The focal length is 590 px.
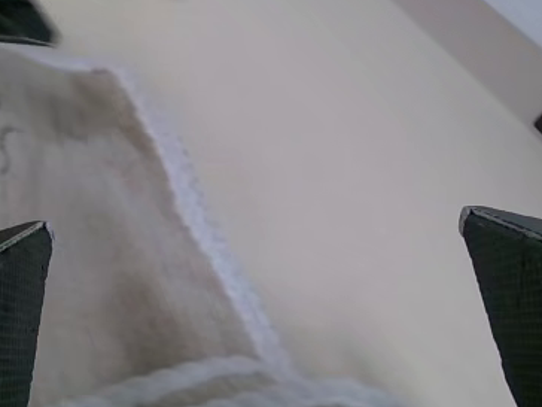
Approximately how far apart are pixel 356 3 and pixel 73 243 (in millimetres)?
428

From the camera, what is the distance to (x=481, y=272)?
0.10 meters

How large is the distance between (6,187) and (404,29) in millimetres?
432

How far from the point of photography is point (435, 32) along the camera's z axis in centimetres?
57.9

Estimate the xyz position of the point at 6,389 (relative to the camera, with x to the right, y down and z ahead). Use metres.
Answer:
(-0.036, 0.025, 0.076)

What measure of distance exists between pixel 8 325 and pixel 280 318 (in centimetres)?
15.6

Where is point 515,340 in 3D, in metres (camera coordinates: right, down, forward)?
(0.036, 0.020, 0.091)

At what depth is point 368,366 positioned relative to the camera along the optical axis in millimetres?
221

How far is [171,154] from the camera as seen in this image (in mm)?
267

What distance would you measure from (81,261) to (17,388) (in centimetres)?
12.6

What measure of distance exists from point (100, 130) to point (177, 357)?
115 mm

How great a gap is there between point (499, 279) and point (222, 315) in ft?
0.43

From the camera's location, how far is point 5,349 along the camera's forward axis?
0.08 m

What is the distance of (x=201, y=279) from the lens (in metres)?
0.22

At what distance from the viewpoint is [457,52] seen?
55.9cm

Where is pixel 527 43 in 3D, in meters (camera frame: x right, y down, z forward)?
(0.272, -0.170, 0.660)

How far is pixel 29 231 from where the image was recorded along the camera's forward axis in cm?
9.2

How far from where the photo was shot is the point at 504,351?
9.5 cm
